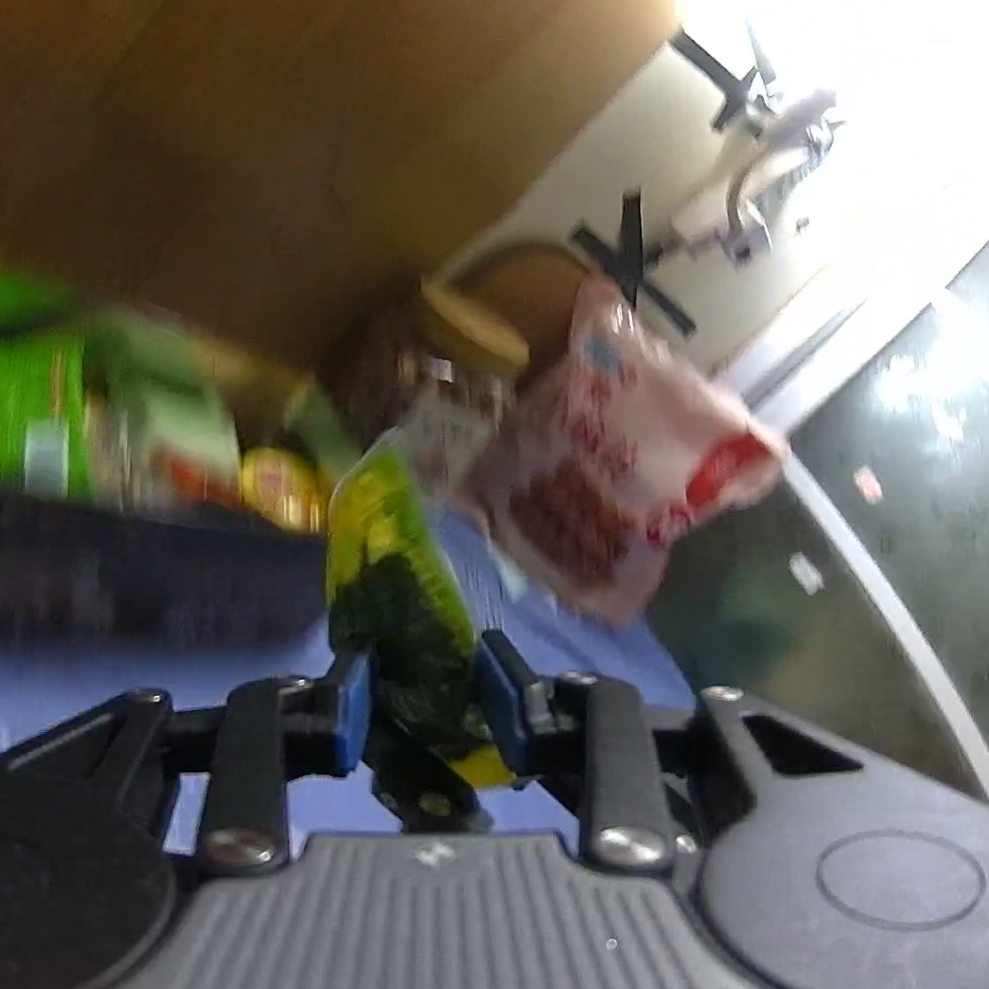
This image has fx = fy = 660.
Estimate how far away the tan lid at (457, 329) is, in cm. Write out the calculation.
Physical size ≈ 8.3 cm
Edges: (415, 308), (526, 364)
Size in the image = √((526 - 415)² + (364 - 308)²) = 124 px
Distance from the camera = focal length × physical size / size in the image = 660 × 8.3 / 124 = 44.2 cm
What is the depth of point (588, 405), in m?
0.515
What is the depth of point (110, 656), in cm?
24.4
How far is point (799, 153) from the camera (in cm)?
43.2
